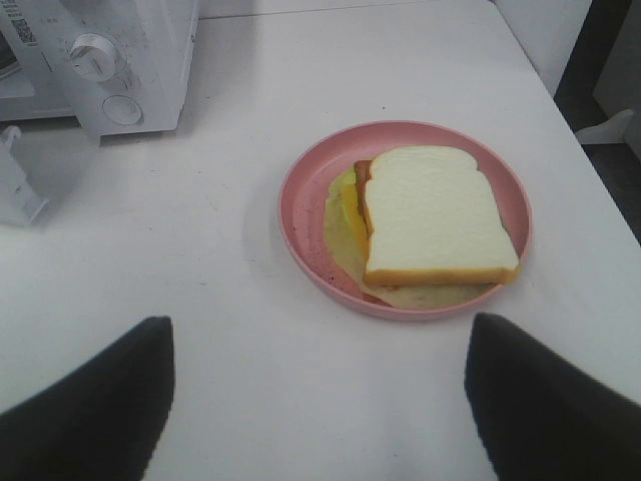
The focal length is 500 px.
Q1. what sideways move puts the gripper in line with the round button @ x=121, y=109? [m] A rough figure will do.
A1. Left 0.18 m

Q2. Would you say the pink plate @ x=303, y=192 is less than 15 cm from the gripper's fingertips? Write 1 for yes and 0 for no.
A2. 0

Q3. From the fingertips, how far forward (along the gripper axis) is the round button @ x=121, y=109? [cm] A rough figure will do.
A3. 40 cm

